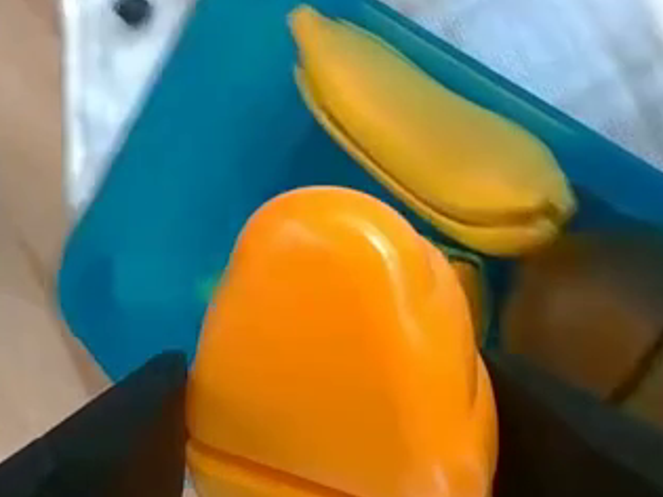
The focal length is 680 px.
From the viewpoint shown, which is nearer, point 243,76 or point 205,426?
point 205,426

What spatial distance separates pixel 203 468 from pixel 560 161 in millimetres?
111

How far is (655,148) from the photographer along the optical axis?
184mm

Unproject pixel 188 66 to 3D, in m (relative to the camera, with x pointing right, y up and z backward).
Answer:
(-0.042, 0.053, -0.195)

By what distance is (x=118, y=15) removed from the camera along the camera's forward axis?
0.996 feet

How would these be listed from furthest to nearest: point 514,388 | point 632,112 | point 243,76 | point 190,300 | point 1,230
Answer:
point 1,230, point 190,300, point 243,76, point 632,112, point 514,388

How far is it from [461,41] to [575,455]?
0.160 m

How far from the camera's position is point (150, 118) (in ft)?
0.649

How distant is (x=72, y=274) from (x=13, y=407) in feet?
0.624

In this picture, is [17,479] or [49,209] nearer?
[17,479]

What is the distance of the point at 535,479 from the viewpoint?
87 mm

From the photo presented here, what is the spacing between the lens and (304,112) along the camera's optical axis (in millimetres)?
236

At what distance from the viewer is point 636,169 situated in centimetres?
14.7

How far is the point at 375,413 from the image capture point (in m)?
0.082

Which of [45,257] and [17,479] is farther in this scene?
[45,257]

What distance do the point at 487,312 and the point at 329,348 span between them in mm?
105

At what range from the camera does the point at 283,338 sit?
0.281ft

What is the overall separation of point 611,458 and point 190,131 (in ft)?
0.544

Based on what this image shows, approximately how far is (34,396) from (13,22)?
8.04 inches

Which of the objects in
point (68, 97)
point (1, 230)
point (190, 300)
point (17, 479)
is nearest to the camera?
point (17, 479)

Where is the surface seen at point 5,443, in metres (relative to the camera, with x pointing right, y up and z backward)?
(-0.179, -0.107, -0.356)

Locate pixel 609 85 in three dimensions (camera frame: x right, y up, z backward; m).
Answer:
(0.074, 0.044, -0.190)

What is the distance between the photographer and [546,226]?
16.4 cm
